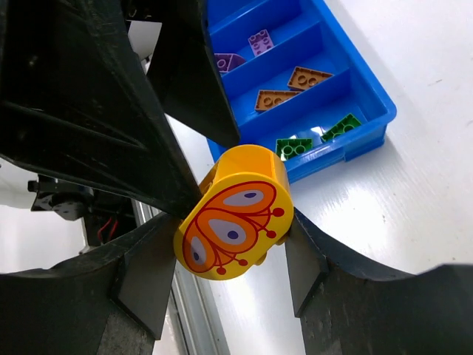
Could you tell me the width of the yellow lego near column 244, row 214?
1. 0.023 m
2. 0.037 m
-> 2. 0.037 m
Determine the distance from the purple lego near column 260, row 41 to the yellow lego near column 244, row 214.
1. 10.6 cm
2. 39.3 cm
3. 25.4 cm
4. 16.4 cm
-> 2. 39.3 cm
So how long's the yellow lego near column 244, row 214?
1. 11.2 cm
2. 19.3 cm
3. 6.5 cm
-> 3. 6.5 cm
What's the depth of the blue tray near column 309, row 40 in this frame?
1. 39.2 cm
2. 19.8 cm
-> 1. 39.2 cm
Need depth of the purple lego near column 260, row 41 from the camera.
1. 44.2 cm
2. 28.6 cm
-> 1. 44.2 cm
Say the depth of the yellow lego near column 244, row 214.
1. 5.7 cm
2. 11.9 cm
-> 2. 11.9 cm
